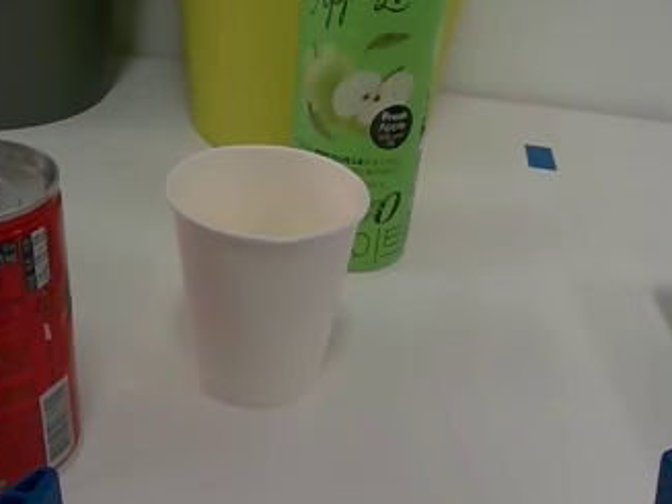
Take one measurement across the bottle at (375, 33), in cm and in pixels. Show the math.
Real size ≈ 5.9 cm
Opposite edges: (300, 24), (436, 41)
Size in the image = sqrt((436 - 300)^2 + (41 - 24)^2) = 137 px
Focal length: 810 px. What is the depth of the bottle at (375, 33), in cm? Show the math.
Distance from the camera = focal length * real size / size in the image = 810 * 5.9 / 137 = 34.9 cm
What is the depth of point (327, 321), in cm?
30.7
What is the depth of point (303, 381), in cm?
31.2
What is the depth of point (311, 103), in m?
0.357
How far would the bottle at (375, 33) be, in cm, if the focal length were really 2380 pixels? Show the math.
Distance from the camera = focal length * real size / size in the image = 2380 * 5.9 / 137 = 102.5 cm
